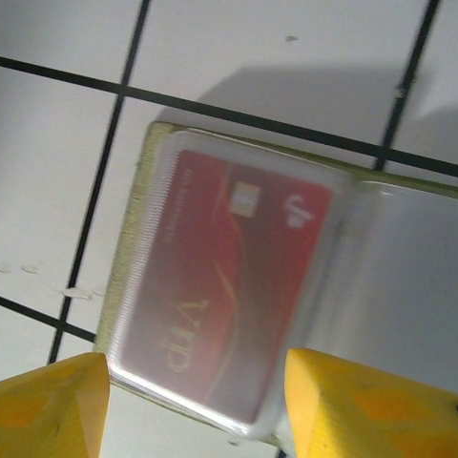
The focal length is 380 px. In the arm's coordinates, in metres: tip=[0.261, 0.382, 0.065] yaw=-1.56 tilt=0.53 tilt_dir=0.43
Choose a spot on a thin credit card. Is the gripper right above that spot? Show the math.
Thin credit card: at (239, 229)
Going straight down, the gripper lands at: (221, 332)
Offset right in the image ≈ 0.007 m
Offset up in the image ≈ 0.036 m
Image right, in the arm's axes = (cos(yaw), sin(yaw)) = (cos(-1.56), sin(-1.56)) = (0.011, -1.000)
Image up, in the arm's axes = (-sin(yaw), cos(yaw)) = (1.000, 0.011)
Move = offset right × image right + offset up × image up = 0.007 × (0.011, -1.000) + 0.036 × (1.000, 0.011) = (0.036, -0.007) m
New position = tip + move = (0.261, 0.382) + (0.036, -0.007) = (0.297, 0.375) m
Distance to move = √(0.036² + (-0.007)²) = 0.037 m
Lined up (within 0.02 m)? 0.037 ≥ 0.02, so no
